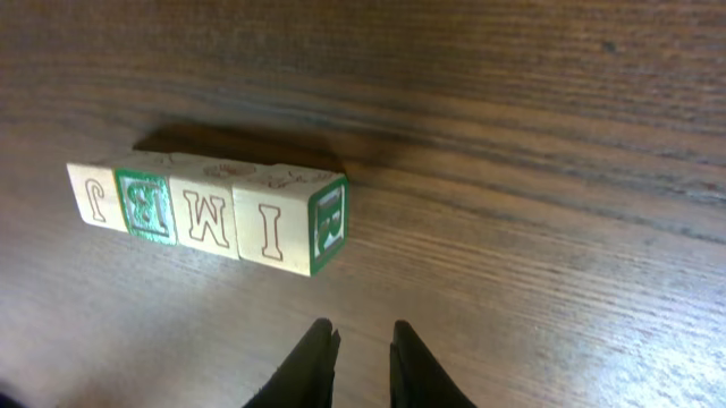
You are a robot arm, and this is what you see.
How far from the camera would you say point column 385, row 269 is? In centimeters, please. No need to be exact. 15 cm
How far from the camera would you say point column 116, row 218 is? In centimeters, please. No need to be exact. 16 cm
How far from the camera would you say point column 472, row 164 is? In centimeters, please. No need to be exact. 12 cm
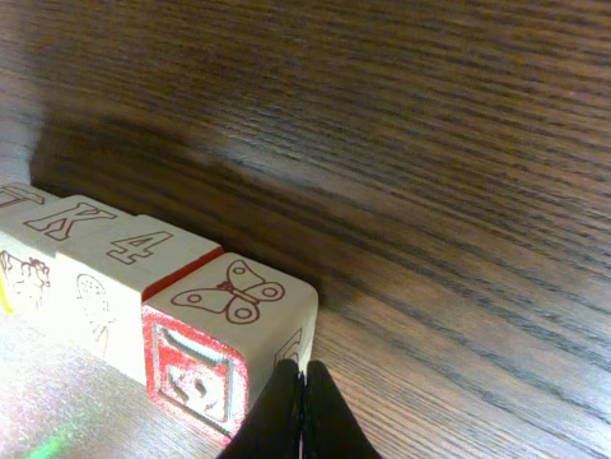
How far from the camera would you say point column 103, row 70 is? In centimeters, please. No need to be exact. 12 cm
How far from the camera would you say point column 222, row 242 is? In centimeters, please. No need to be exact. 12 cm
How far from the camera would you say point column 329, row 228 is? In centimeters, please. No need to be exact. 10 cm
